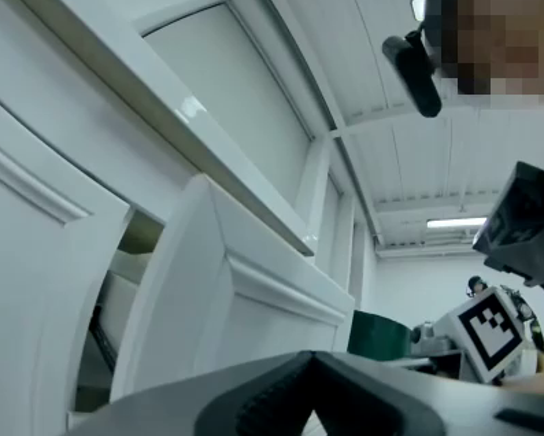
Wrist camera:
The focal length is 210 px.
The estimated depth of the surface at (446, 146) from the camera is 204.9 cm.
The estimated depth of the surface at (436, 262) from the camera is 333.1 cm.
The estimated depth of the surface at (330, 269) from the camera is 237.5 cm.
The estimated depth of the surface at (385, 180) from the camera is 286.8 cm.
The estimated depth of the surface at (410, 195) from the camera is 293.5 cm.
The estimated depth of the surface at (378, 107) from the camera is 204.9 cm.
